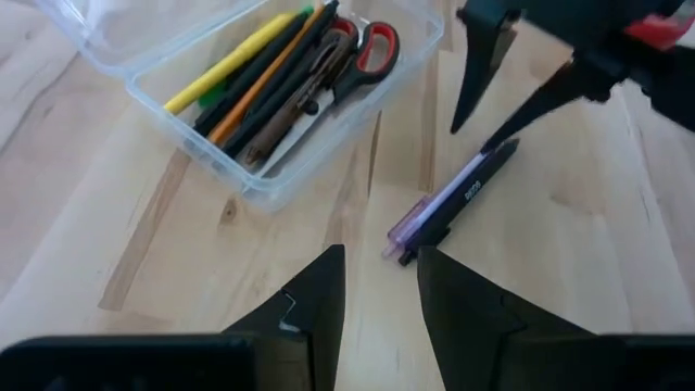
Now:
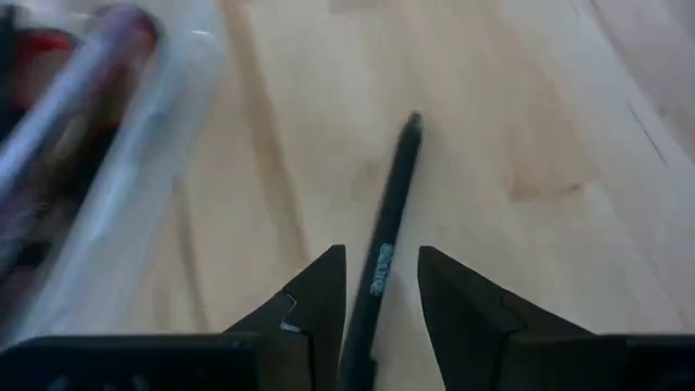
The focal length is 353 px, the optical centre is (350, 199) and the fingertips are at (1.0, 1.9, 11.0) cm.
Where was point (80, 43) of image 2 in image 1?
[357, 32]
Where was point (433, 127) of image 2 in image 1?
[522, 148]
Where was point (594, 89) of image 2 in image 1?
[622, 171]
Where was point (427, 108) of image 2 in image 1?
[523, 138]
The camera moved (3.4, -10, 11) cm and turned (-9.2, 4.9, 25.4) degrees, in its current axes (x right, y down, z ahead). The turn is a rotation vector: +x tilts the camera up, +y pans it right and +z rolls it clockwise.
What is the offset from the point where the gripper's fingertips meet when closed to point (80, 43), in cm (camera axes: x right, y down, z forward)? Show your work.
Same point in image 1: (357, 32)
Lens distortion: small
Without the rotation = (357, 32) rotated by (9.2, -4.9, -25.4) degrees = (233, -22)
Parallax in x = 233 − 80 = 153 px
Pixels from centre = 233 − 350 = -117 px
Depth = (focal length × move right − pixels from centre × move ahead) ÷ parallax = (353 × 3.4 − (-117) × 11) ÷ 153 = (1200.2 − (-1287)) ÷ 153 = 2487.2 ÷ 153 = 16.3 cm
Right of the camera ≈ -12.6 cm
Down from the camera ≈ -7.3 cm
From the fingertips = (right, down, depth) − fingertips = (-12.6, -7.3, 16.3) − (1.0, 1.9, 11.0) = (-13.6, -9.2, 5.3) cm
Is that point where the fingertips would close? no
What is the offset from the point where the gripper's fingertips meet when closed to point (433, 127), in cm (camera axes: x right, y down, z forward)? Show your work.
Same point in image 1: (522, 148)
Lens distortion: small
Without the rotation = (522, 148) rotated by (9.2, -4.9, -25.4) degrees = (444, 28)
Parallax in y = 28 − 127 = -99 px
Pixels from centre = 28 − 199 = -171 px
Depth = (focal length × move down − pixels from centre × move ahead) ÷ parallax = (353 × (-10) − (-171) × 11) ÷ (-99) = (-3530 − (-1881)) ÷ (-99) = -1649 ÷ (-99) = 16.7 cm
Right of the camera = (x − centre x) × depth ÷ focal length = (433 − 350) × 16.7 ÷ 353 = 3.9 cm
Down from the camera = (y − centre y) × depth ÷ focal length = (127 − 199) × 16.7 ÷ 353 = -3.4 cm
From the fingertips = (right, down, depth) − fingertips = (3.9, -3.4, 16.7) − (1.0, 1.9, 11.0) = (2.9, -5.3, 5.7) cm
Is that point where the fingertips would close? no
